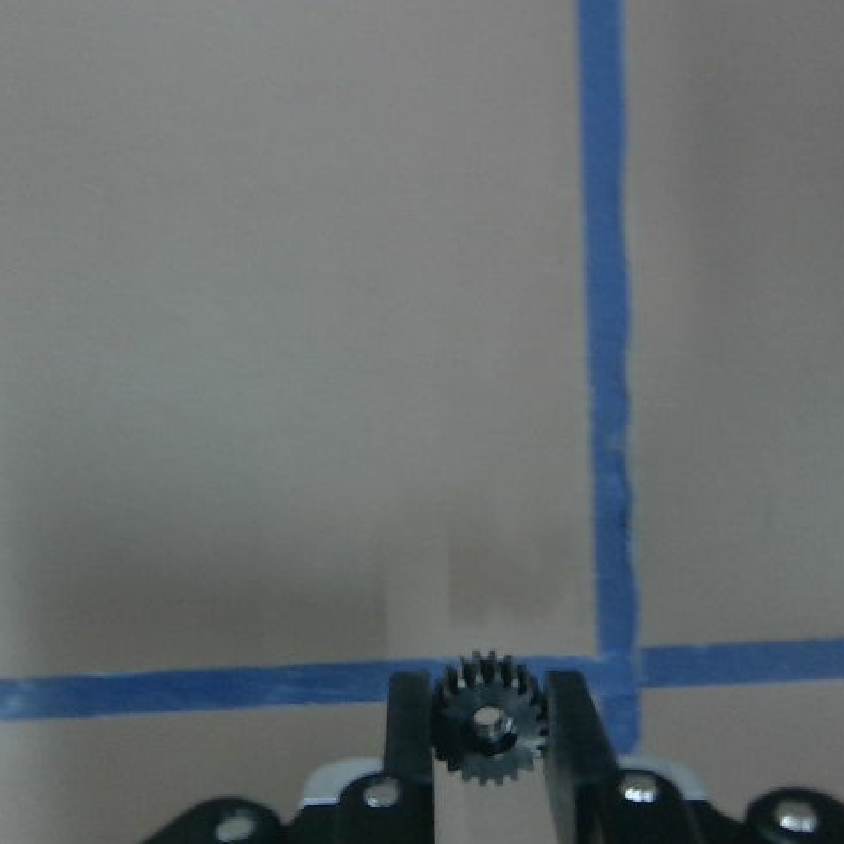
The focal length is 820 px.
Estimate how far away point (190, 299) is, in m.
0.196
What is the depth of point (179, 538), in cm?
20.2
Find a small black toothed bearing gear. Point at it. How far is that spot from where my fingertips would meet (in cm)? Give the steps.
Where the fingertips would meet: pixel (485, 721), depth ≈ 16.0 cm
Small black toothed bearing gear: pixel (491, 717), depth ≈ 15.5 cm
Ahead = object depth − fingertip depth = 15.5 − 16.0 = -0.5 cm
Right of the fingertips ≈ 0.1 cm
Down from the fingertips ≈ -0.3 cm
Distance = √(ahead² + right² + down²) = √((-0.5)² + 0.1² + (-0.3)²) = 0.6 cm
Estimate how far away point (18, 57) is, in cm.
19.1
